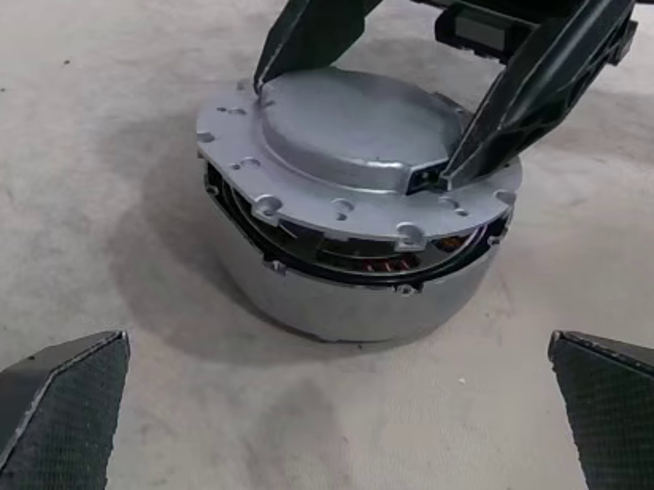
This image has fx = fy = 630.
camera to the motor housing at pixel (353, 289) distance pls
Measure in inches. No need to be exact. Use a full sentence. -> The z-distance from the camera to the motor housing at pixel (353, 289) is 7 inches.
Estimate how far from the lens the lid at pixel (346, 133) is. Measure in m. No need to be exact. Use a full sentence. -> The z-distance from the camera to the lid at pixel (346, 133) is 0.18 metres.
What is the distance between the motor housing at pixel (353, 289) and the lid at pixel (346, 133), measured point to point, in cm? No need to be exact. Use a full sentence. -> Measured in 3D, the distance from the motor housing at pixel (353, 289) to the lid at pixel (346, 133) is 4 centimetres.
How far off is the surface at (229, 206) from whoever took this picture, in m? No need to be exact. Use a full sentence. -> The estimated depth of the surface at (229, 206) from the camera is 0.18 metres.
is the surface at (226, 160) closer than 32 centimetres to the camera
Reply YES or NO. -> YES
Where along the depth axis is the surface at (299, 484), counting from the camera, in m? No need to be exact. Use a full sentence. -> The camera is separated from the surface at (299, 484) by 0.16 metres.
